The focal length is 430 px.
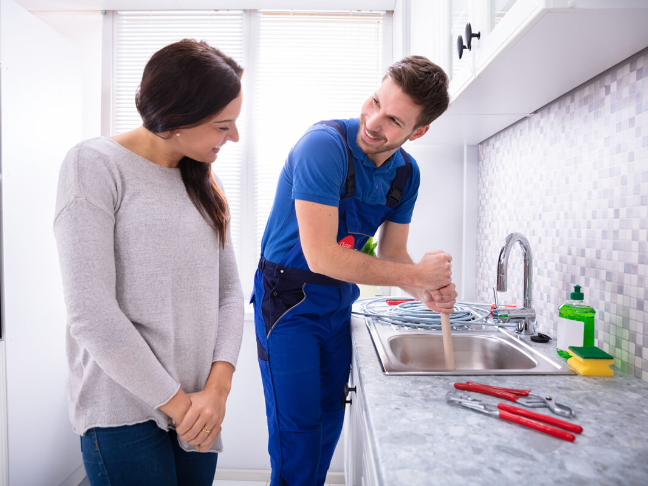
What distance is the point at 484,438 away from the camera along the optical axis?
663mm

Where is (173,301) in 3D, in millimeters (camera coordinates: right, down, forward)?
(-319, 124, 901)

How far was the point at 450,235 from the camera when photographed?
2.24m

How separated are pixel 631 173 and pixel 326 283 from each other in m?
0.82

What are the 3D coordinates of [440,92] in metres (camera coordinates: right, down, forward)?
(0.32, -0.41, 1.18)

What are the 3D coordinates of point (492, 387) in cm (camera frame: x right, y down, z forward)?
(34, 29, 85)

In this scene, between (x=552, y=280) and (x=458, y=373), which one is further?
(x=552, y=280)

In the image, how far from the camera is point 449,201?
2245 millimetres

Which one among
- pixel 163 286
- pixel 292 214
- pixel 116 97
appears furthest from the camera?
pixel 116 97

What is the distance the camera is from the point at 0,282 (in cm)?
172

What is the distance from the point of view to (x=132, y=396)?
2.81 ft

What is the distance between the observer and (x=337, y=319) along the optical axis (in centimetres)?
138

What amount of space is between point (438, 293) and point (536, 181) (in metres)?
0.65

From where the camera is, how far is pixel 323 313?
1.32m

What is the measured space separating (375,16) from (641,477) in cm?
265

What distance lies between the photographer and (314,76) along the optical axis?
8.47 feet

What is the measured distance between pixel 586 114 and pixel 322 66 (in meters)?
1.74

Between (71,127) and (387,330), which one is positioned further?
(71,127)

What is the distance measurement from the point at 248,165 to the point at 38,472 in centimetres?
184

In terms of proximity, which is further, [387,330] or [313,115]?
[313,115]

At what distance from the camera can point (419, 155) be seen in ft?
7.43

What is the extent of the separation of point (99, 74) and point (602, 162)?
2.71 metres

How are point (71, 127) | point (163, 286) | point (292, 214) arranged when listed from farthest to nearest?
1. point (71, 127)
2. point (292, 214)
3. point (163, 286)
